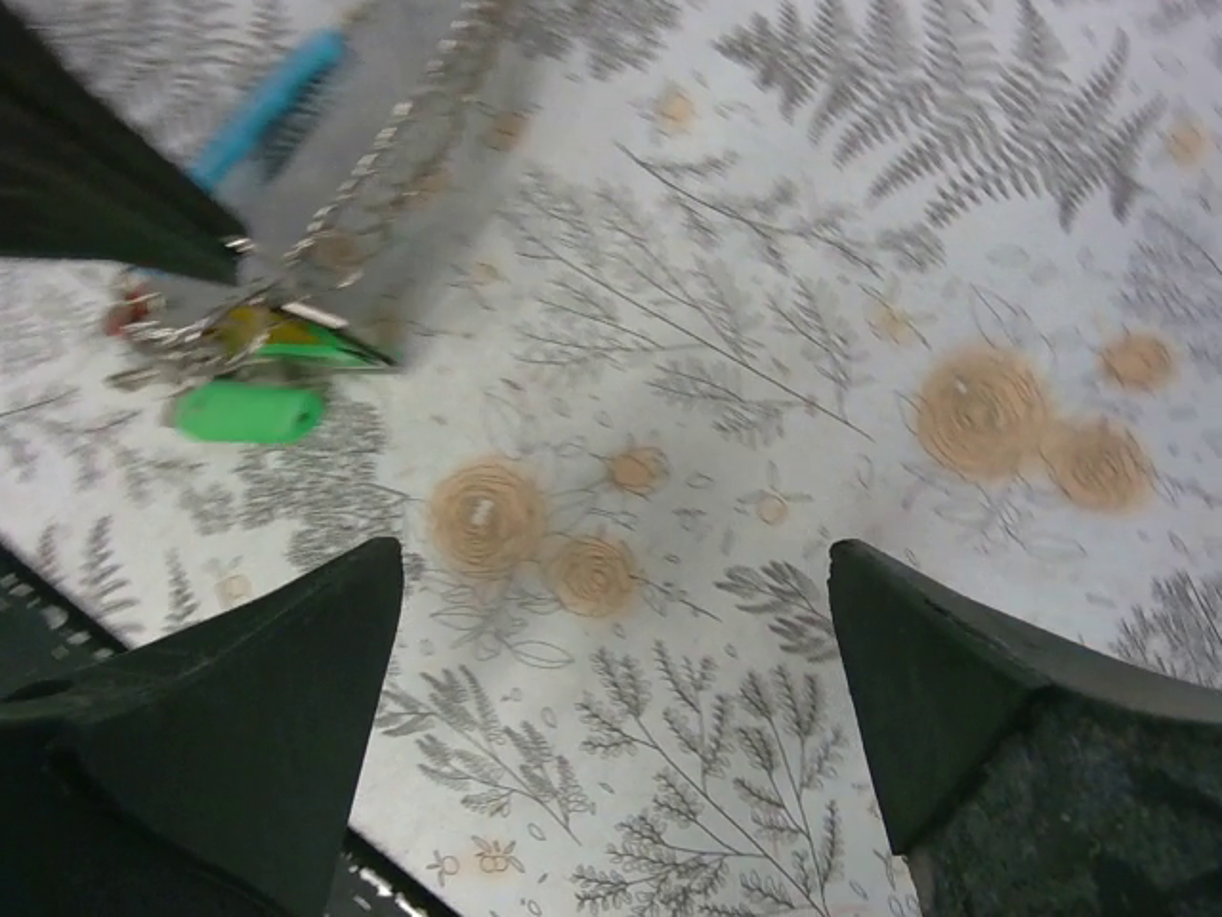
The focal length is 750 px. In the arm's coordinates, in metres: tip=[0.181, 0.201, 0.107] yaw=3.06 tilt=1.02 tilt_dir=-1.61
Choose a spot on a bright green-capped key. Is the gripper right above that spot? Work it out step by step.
Bright green-capped key: pixel (222, 411)
Where the gripper would land: (642, 566)
Gap right in the picture ~ -0.142 m
Gap up in the picture ~ 0.053 m
Picture right, in the arm's axes = (cos(yaw), sin(yaw)) = (cos(3.06), sin(3.06)) = (-0.997, 0.082)
Picture up, in the arm's axes = (-sin(yaw), cos(yaw)) = (-0.082, -0.997)
Move = gap right * picture right + gap up * picture up = -0.142 * (-0.997, 0.082) + 0.053 * (-0.082, -0.997) = (0.137, -0.064) m
New position = tip + move = (0.181, 0.201) + (0.137, -0.064) = (0.318, 0.137) m
Distance to move = sqrt(0.137**2 + (-0.064)**2) = 0.151 m
Lined up (within 0.02 m)? 0.151 >= 0.02, so no
